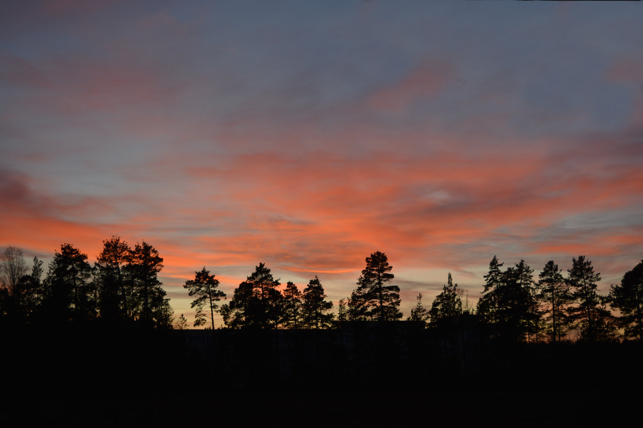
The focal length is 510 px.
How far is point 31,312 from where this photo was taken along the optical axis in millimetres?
72688

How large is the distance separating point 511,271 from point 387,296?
21.0 meters

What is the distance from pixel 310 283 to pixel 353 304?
1014cm

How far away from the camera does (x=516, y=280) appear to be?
76.9 metres

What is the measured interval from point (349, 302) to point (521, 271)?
26754 millimetres

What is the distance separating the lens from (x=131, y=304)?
7538 centimetres

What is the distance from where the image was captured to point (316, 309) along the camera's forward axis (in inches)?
3063

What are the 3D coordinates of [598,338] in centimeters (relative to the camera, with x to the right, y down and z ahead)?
(3924, 1774, 7219)

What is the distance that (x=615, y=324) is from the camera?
237 feet

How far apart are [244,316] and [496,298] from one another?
37.7m

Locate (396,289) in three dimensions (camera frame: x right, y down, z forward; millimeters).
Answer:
(10443, 10517, 70625)

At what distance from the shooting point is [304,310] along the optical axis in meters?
78.9

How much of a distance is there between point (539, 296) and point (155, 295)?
57.5 m

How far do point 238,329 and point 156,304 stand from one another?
12332mm

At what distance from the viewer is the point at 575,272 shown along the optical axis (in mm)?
75250

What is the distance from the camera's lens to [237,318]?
2881 inches

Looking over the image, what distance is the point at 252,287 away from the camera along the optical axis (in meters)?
73.1

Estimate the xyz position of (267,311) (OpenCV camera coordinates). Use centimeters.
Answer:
(-778, 1392, 7288)
